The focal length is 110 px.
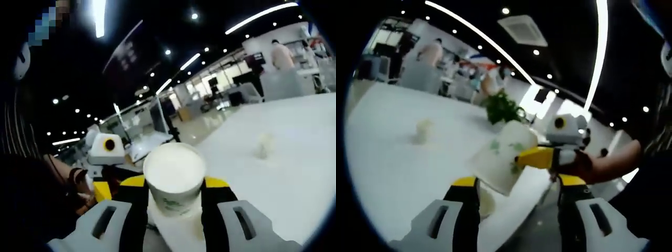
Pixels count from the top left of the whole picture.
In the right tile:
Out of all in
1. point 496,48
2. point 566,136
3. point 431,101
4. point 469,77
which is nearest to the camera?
point 566,136

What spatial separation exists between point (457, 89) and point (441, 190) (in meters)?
2.623

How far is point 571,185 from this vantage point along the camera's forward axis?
0.257ft

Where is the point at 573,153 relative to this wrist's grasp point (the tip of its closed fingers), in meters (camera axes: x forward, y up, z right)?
(0.031, 0.012, 0.093)

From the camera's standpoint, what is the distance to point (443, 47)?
2.865m

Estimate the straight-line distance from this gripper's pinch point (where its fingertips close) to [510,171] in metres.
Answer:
0.008

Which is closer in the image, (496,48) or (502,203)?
(502,203)

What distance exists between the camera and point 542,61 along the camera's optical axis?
335.5cm

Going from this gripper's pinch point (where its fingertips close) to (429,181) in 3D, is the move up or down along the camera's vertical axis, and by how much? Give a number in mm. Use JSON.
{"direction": "down", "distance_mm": 95}

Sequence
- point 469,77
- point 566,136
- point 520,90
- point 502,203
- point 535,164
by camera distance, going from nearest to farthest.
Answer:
point 535,164 → point 566,136 → point 502,203 → point 469,77 → point 520,90

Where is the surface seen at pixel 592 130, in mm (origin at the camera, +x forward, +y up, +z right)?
(4344, -81, 3632)

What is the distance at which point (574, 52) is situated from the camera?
200.1 centimetres

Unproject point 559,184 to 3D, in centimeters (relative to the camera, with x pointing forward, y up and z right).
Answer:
(8.5, -4.9, 3.9)

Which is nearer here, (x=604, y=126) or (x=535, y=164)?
(x=535, y=164)

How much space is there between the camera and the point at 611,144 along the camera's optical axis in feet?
12.331

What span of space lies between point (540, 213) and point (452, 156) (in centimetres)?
39.1

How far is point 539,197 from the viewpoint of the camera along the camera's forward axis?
0.417 m

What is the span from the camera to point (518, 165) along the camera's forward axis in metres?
0.123

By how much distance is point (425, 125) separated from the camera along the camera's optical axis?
12.01 inches

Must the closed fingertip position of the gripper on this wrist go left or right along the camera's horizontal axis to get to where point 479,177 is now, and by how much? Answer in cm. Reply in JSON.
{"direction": "left", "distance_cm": 3.7}

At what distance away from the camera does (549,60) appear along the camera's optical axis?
3025 millimetres

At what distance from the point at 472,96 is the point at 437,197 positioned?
276.5cm

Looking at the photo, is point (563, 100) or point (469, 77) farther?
point (563, 100)

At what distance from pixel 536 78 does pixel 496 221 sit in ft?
18.030

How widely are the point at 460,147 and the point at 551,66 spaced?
400.2cm

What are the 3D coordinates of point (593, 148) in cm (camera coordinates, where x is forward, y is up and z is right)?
(420.4, -90.4, 360.1)

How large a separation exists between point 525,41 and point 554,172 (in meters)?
2.886
